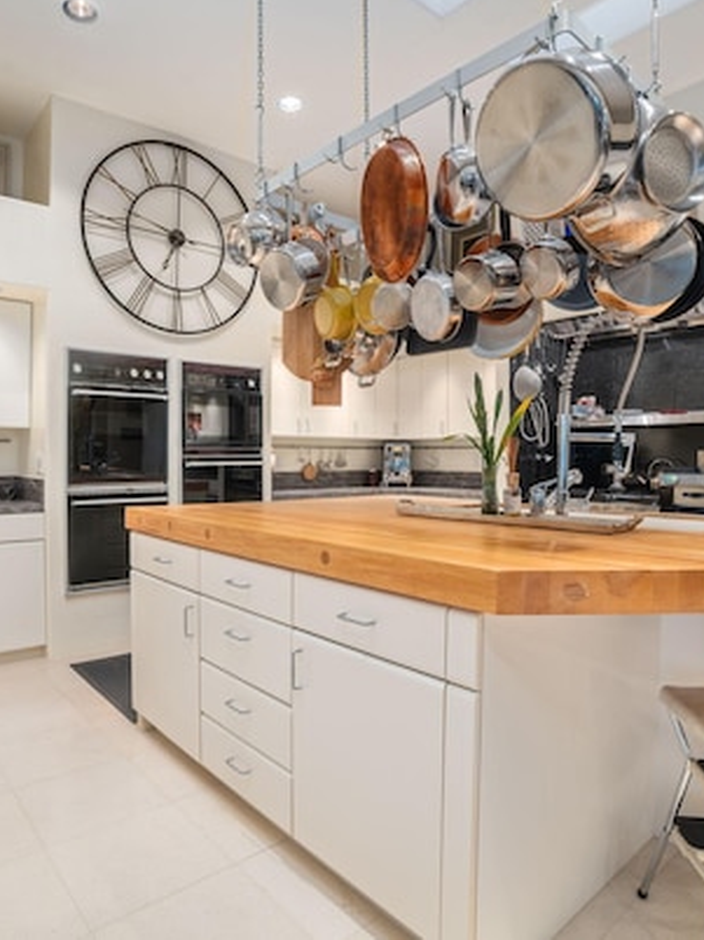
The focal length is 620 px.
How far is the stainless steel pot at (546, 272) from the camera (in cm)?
194.7
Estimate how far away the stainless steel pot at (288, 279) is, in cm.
235.2
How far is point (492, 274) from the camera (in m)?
2.004
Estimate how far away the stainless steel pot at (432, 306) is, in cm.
215.6
